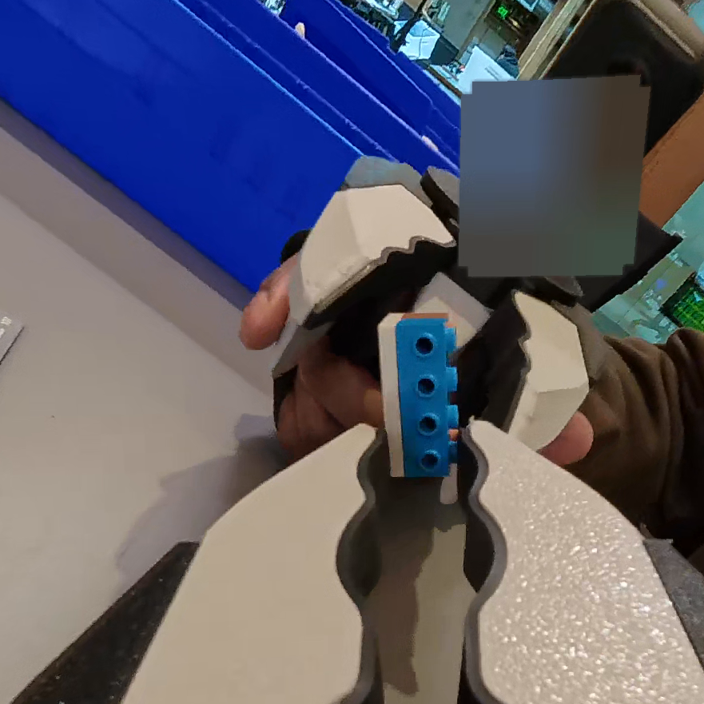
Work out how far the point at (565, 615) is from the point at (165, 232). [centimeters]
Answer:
About 36.4 cm
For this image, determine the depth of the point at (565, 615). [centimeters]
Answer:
About 7.4 cm
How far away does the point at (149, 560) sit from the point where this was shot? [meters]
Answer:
About 0.205 m
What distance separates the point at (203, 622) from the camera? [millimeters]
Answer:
About 78 mm
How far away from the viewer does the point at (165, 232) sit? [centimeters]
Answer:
About 40.1 cm
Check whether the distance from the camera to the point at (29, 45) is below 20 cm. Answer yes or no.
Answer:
No
